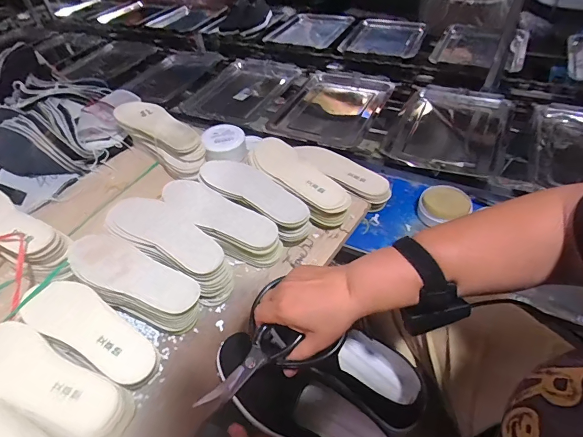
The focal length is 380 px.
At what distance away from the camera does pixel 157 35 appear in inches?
67.77

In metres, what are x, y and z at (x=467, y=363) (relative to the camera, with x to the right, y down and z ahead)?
(0.250, 0.206, 0.546)

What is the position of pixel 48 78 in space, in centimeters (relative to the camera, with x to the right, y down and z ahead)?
(-78.1, -45.1, 120.8)

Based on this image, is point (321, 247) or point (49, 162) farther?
point (49, 162)

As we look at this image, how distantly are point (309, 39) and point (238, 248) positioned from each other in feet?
4.721

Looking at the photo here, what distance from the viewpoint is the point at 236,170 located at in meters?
0.773

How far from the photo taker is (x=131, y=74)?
5.469 ft

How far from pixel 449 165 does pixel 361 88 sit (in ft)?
1.473

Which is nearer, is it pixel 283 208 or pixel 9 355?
pixel 9 355

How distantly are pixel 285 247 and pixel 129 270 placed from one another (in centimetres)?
27.6

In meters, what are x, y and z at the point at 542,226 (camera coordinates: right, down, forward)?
(0.236, 0.008, 0.364)

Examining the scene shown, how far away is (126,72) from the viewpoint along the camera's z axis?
1.659 m

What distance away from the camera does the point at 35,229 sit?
645 millimetres

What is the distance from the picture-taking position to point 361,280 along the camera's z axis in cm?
39.4

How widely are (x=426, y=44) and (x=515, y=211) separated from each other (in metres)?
1.374

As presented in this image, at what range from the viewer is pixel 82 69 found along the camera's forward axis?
216.7cm

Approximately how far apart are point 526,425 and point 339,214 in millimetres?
466

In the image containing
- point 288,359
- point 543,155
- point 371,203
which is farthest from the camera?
point 543,155

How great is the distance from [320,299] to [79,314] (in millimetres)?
381

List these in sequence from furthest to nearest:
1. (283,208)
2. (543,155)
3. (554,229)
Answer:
(543,155) → (283,208) → (554,229)

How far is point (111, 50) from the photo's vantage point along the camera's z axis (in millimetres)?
1588

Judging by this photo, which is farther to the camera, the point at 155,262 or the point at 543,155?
the point at 543,155

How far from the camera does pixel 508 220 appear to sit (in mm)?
375
